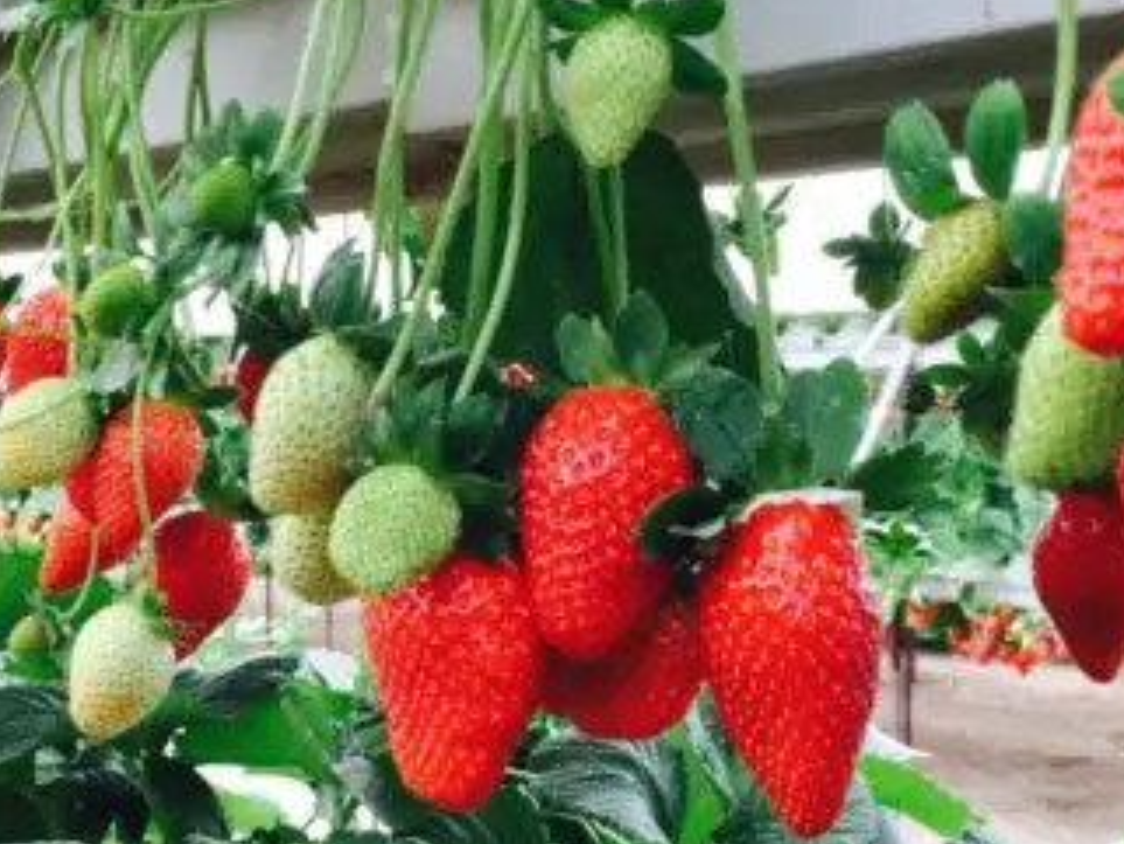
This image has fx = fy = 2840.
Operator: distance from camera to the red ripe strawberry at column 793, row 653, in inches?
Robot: 17.8
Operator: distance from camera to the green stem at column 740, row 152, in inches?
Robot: 18.7
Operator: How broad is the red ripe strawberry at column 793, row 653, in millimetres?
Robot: 28
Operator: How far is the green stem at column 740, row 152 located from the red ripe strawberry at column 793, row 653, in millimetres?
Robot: 86
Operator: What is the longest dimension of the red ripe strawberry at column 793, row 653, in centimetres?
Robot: 5.5
